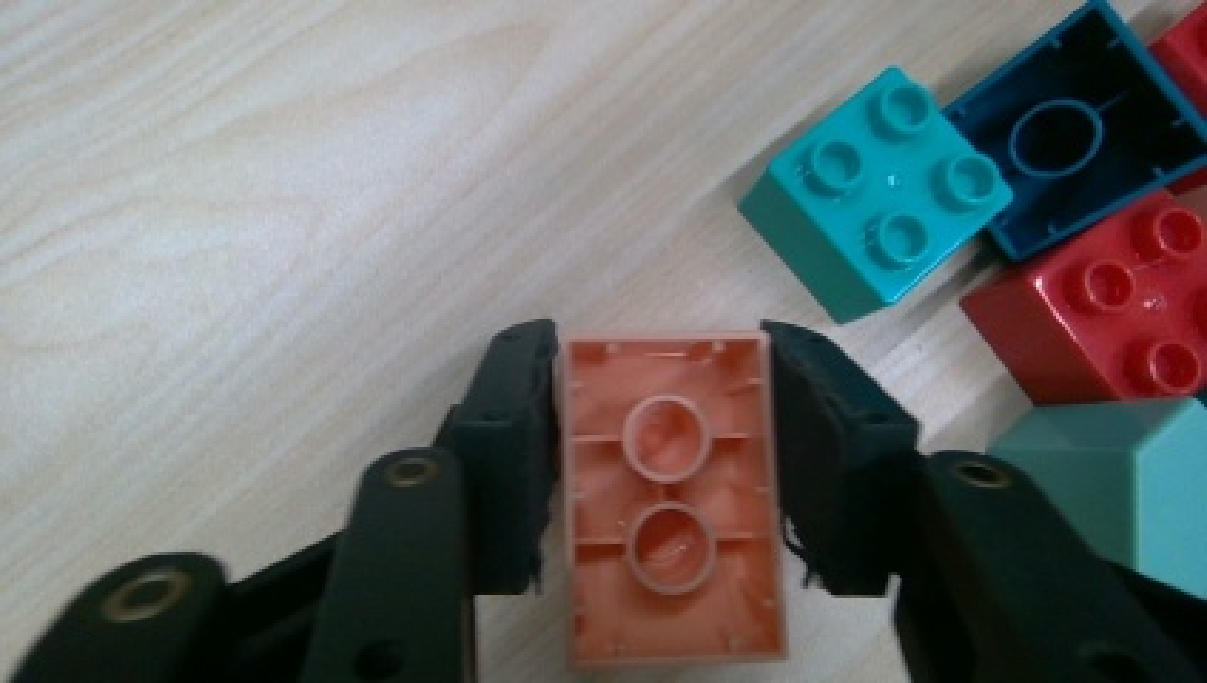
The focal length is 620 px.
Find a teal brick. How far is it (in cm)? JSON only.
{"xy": [872, 183], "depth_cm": 10.5}
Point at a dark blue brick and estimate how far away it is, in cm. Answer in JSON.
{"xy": [1083, 129], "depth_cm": 10.7}
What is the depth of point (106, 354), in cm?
11.3
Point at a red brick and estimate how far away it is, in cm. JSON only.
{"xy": [1117, 300], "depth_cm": 10.1}
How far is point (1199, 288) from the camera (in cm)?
10.4
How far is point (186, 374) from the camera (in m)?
0.113
